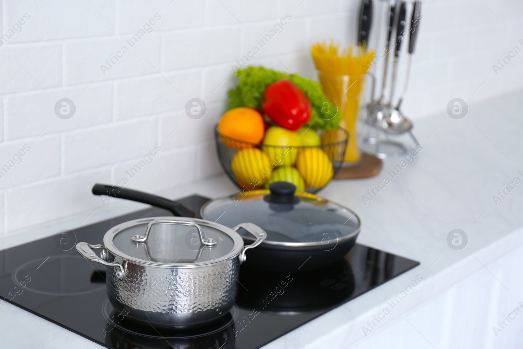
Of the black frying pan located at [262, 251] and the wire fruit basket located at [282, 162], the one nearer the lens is the black frying pan.
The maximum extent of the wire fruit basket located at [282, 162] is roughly 0.23 m.
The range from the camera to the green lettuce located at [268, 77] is 1.72 m.
